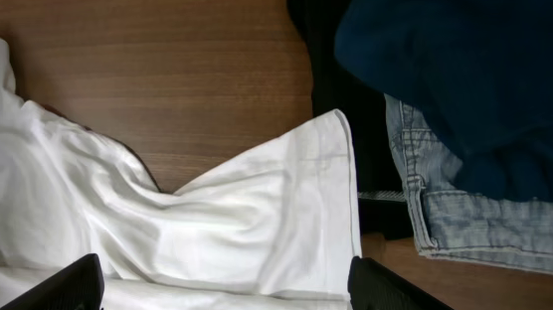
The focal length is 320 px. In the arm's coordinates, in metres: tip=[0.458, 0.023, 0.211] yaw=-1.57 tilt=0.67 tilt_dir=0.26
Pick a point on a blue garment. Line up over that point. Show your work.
Blue garment: pixel (445, 41)
Going straight down, the gripper lands at: (279, 239)
Gap right in the image ≈ 0.116 m
Gap up in the image ≈ 0.131 m
Image right, in the arm's axes = (cos(yaw), sin(yaw)) = (cos(-1.57), sin(-1.57)) = (0.001, -1.000)
Image up, in the arm's axes = (-sin(yaw), cos(yaw)) = (1.000, 0.001)
Move = gap right × image right + gap up × image up = 0.116 × (0.001, -1.000) + 0.131 × (1.000, 0.001) = (0.131, -0.116) m
Goal = tip + move = (0.458, 0.023) + (0.131, -0.116) = (0.589, -0.093) m
Length of the move = √(0.131² + (-0.116)²) = 0.175 m
Already lined up (within 0.02 m)? 0.175 ≥ 0.02, so no
